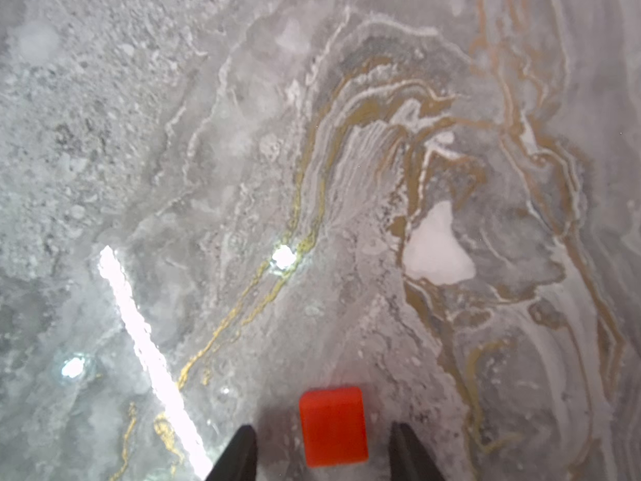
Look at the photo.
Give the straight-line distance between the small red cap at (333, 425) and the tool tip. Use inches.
0.3 in
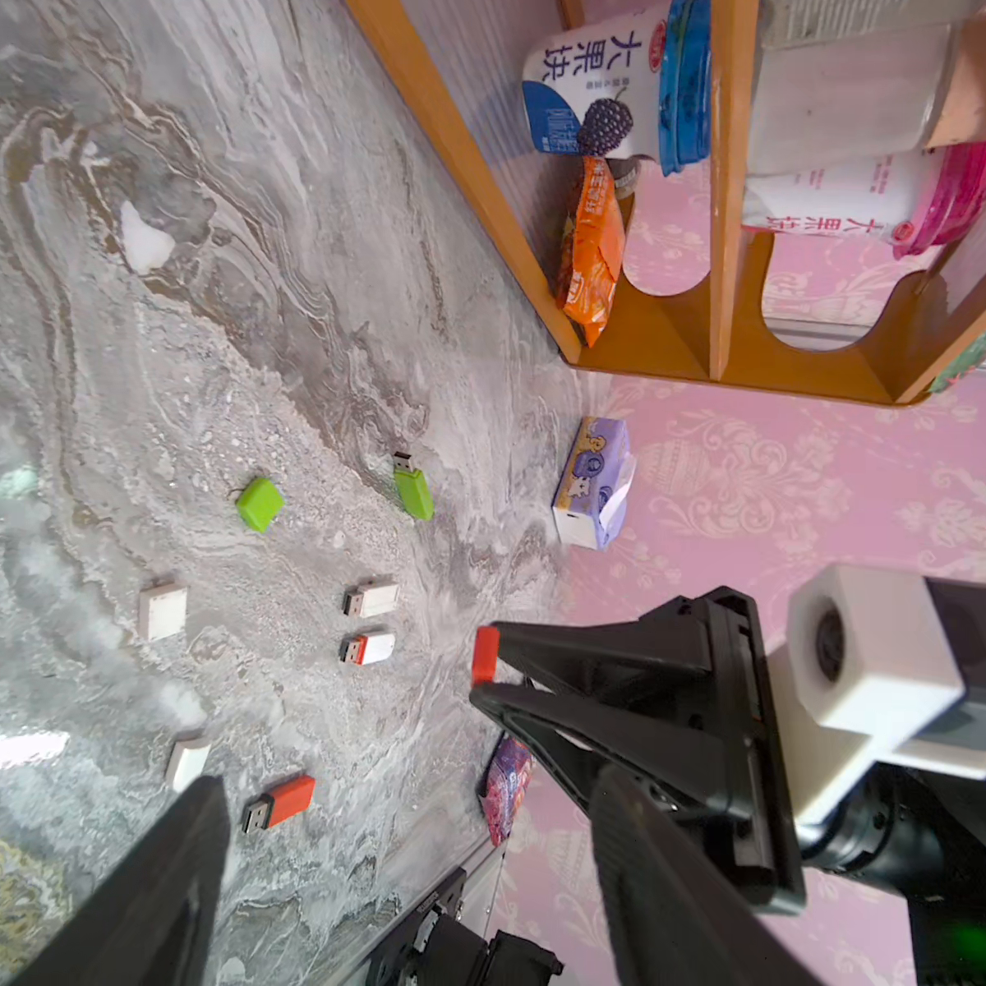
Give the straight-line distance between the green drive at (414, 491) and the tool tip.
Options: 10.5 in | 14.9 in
10.5 in
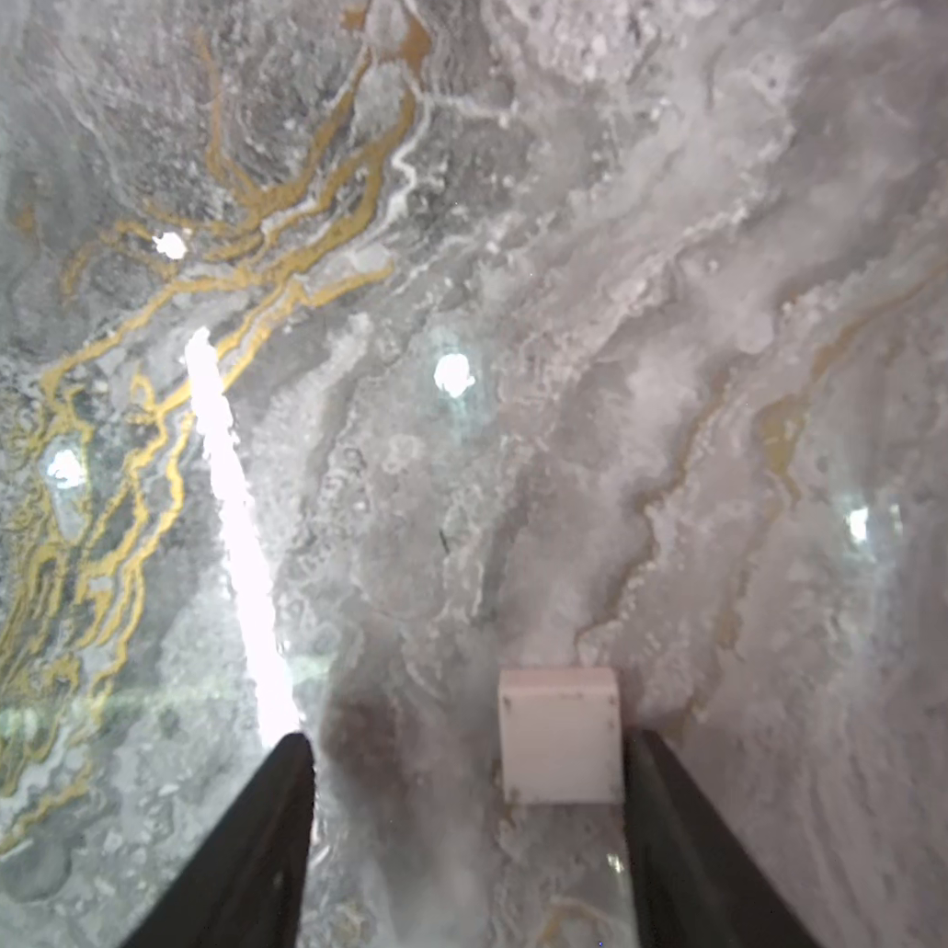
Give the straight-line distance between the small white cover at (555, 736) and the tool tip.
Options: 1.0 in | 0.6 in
0.6 in
